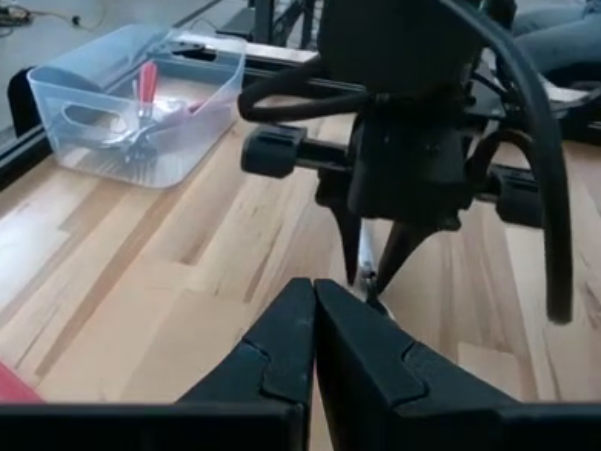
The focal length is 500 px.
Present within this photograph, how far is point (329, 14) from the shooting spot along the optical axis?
0.195m

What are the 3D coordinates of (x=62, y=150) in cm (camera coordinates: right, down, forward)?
(-20.9, -6.6, 42.2)

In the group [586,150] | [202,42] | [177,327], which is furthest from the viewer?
[202,42]

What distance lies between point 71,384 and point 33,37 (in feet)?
12.343

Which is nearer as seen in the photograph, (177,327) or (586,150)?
(177,327)

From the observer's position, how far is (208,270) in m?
0.346

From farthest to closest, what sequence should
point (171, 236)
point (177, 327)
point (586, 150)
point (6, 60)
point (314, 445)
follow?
point (6, 60)
point (586, 150)
point (171, 236)
point (177, 327)
point (314, 445)

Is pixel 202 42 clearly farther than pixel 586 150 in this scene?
Yes

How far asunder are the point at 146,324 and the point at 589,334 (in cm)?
28.3

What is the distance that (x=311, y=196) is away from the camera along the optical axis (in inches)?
17.13

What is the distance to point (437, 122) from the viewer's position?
0.257 m

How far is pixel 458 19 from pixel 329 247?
0.732 feet

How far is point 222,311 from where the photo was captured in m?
0.317

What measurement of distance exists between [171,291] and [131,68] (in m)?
0.324

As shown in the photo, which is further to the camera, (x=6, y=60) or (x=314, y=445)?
(x=6, y=60)

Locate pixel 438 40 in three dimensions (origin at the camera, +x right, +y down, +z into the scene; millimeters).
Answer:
(51, -69, 187)

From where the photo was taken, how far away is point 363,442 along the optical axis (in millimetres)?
71

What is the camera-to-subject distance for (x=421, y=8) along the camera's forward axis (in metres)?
0.185

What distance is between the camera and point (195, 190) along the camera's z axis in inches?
16.70

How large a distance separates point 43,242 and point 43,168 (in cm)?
10.9

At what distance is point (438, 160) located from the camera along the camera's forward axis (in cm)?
24.1

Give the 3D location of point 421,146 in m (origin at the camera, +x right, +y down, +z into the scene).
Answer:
(0.059, -0.039, 0.248)

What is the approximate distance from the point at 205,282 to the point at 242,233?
0.060 meters
